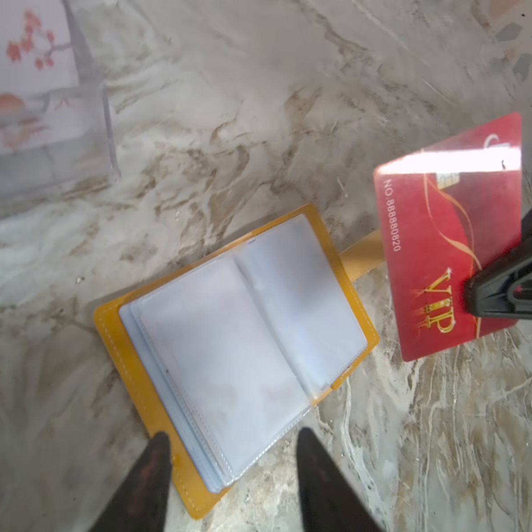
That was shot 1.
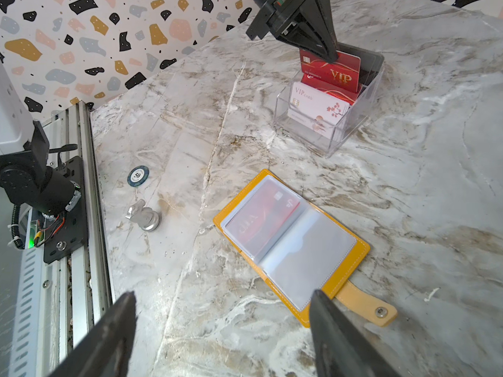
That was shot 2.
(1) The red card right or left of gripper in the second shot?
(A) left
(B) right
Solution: (B)
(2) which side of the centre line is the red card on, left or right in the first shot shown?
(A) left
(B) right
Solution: (B)
